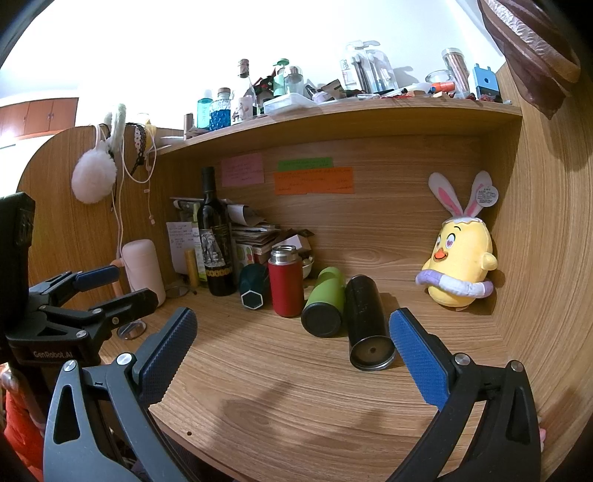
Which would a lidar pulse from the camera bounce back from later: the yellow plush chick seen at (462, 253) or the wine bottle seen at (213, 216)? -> The wine bottle.
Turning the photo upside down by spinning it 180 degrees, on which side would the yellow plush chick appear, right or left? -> Left.
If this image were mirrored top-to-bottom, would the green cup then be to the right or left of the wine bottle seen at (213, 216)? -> Right.
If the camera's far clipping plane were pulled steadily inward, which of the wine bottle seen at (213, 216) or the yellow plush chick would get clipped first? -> The wine bottle.
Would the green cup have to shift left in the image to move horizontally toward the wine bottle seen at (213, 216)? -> Yes.
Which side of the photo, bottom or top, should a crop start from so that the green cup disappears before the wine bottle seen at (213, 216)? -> Bottom.
